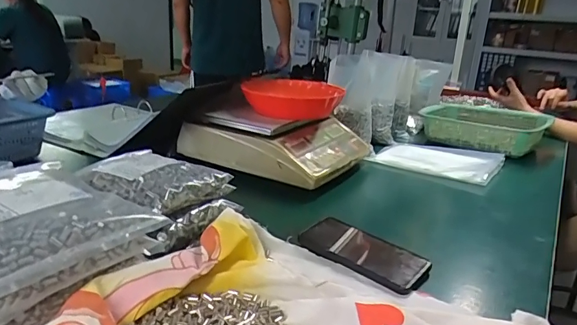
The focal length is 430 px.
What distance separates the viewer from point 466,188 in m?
0.835

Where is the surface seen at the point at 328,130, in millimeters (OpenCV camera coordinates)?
(84, -67, 907)

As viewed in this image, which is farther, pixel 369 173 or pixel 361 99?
pixel 361 99

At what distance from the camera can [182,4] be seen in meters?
2.070

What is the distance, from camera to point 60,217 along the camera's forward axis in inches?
15.92

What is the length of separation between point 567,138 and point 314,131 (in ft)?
2.291

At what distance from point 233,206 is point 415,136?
759 millimetres

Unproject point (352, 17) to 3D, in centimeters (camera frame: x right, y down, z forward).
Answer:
(21.1, -47.4, 141.4)

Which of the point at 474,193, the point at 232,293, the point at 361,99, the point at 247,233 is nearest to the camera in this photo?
the point at 232,293

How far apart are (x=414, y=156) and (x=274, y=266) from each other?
554 mm

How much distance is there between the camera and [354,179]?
2.748 feet

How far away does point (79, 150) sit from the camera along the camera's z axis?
0.920m

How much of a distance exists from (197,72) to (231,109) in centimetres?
144.0

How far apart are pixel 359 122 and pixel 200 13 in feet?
4.150

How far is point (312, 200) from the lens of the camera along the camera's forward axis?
735mm

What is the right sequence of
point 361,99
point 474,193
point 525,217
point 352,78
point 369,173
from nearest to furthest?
point 525,217, point 474,193, point 369,173, point 352,78, point 361,99

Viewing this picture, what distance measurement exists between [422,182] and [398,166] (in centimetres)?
7.5

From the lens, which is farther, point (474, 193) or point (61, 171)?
point (474, 193)

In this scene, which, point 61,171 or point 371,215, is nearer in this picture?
point 61,171

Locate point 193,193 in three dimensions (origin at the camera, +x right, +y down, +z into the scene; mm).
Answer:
(-119, 38, 539)

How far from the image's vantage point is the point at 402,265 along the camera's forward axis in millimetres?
532

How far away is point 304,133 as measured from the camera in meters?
0.829

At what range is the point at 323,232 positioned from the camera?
609mm
